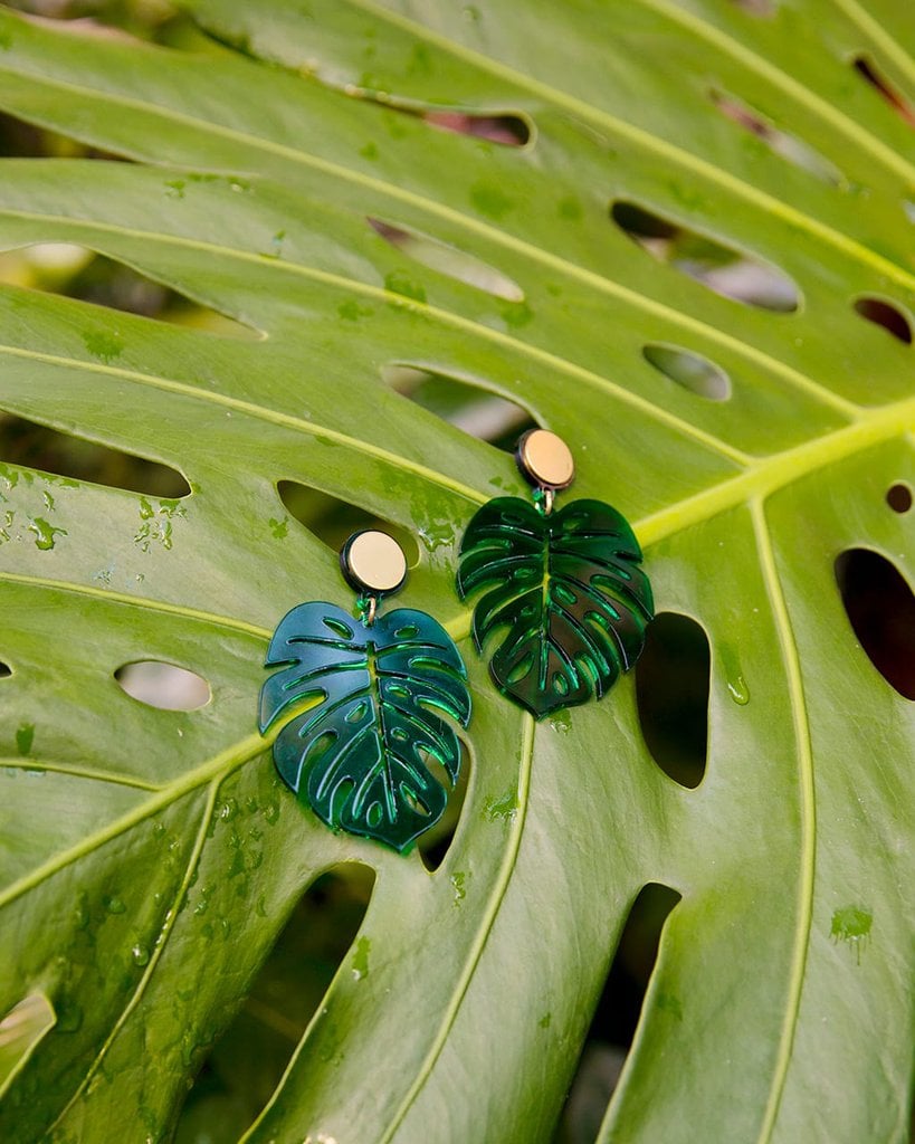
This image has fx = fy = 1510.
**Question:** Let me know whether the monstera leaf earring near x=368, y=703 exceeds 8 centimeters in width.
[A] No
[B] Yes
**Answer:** A

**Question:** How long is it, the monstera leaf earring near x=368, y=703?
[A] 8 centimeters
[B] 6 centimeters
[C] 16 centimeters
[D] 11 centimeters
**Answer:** B

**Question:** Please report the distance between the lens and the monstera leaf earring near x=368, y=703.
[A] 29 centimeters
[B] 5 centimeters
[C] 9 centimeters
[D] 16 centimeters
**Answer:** A

